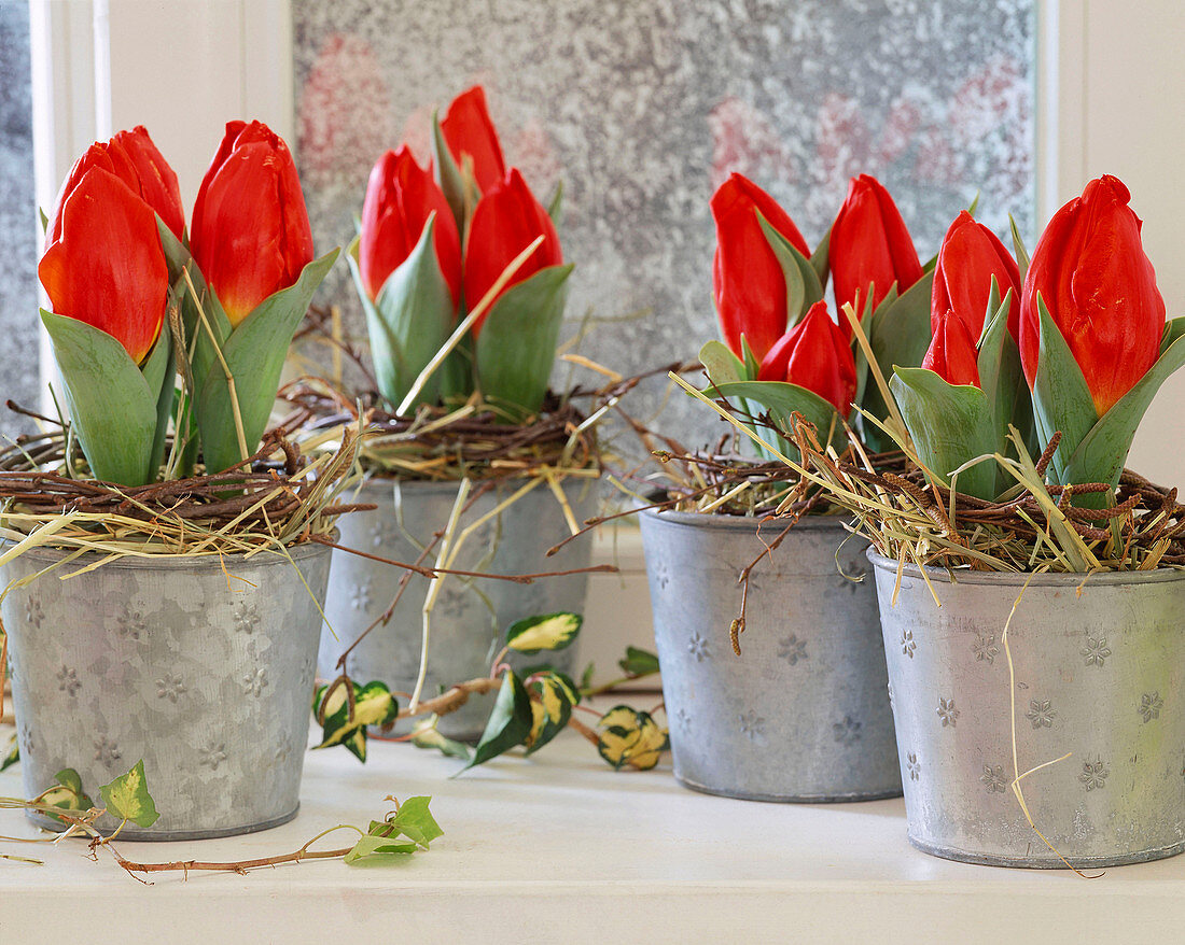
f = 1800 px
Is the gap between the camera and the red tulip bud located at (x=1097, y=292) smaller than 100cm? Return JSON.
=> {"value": true}
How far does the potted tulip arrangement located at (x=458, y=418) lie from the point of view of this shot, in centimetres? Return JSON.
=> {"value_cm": 74.0}
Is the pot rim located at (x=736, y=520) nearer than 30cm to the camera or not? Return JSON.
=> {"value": false}
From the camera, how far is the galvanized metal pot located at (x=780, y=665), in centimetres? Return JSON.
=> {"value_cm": 66.0}
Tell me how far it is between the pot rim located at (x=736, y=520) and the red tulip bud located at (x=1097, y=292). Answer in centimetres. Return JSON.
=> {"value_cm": 15.4}
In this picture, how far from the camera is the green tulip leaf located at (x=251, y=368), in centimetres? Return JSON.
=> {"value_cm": 63.6}
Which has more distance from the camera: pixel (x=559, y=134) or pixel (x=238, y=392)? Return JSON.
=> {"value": "pixel (x=559, y=134)"}
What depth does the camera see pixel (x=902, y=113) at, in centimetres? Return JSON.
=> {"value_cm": 84.8}
